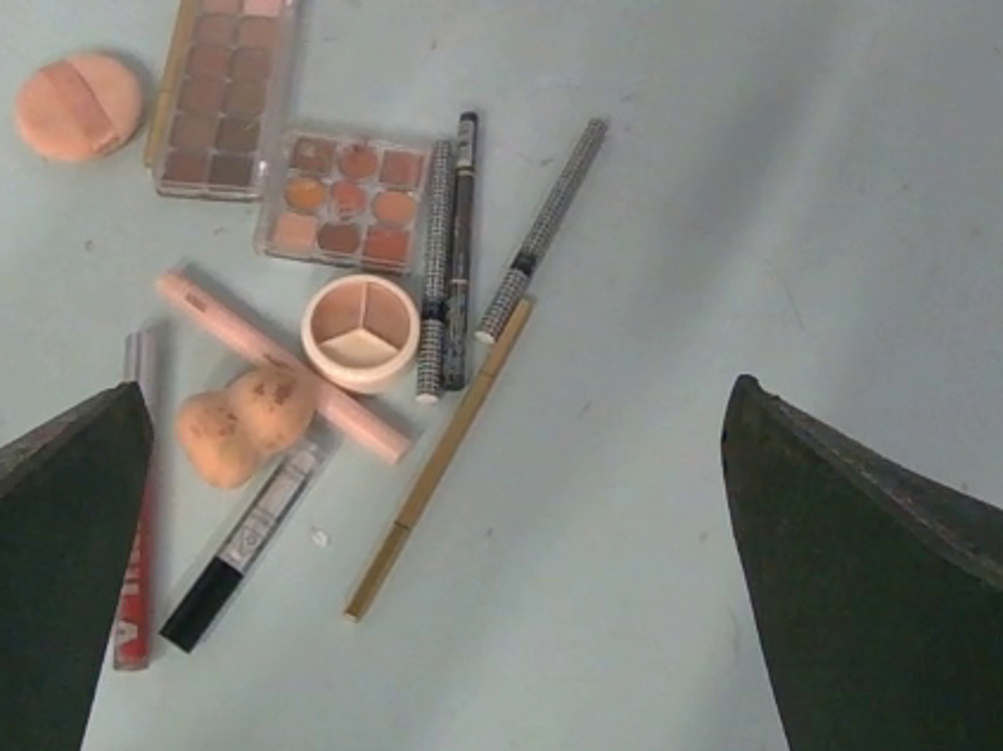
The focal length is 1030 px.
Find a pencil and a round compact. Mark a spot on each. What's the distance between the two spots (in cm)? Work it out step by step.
Pencil: pixel (513, 328), depth ≈ 44.1 cm
Round compact: pixel (361, 323), depth ≈ 42.9 cm
Difference in the image plane ≈ 6.4 cm
Depth difference = 44.1 − 42.9 = 1.2 cm
Straight-line distance = √(difference in the image plane² + depth difference²) = √(6.4² + 1.2²) = 6.5 cm
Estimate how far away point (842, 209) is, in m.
0.486
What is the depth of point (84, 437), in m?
0.122
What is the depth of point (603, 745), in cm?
37.0
